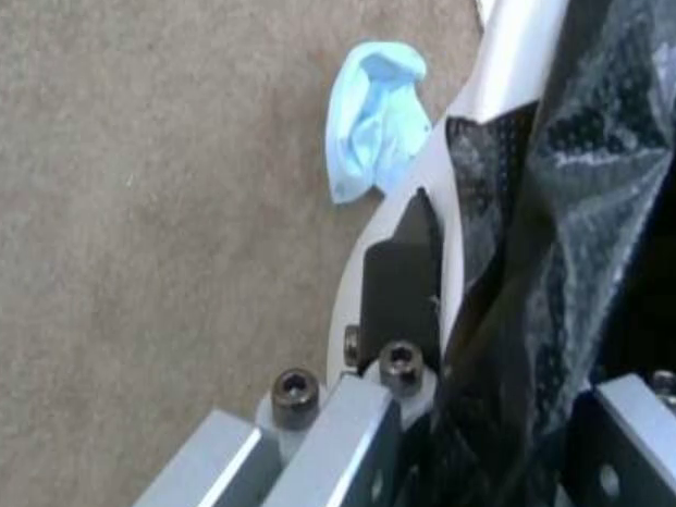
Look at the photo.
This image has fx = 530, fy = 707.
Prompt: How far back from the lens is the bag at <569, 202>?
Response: 80 mm.

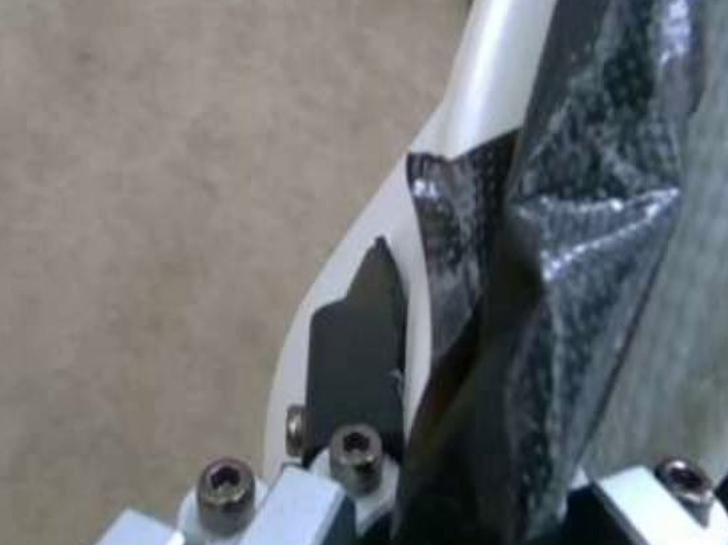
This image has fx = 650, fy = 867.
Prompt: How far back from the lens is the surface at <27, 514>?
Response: 444 mm.

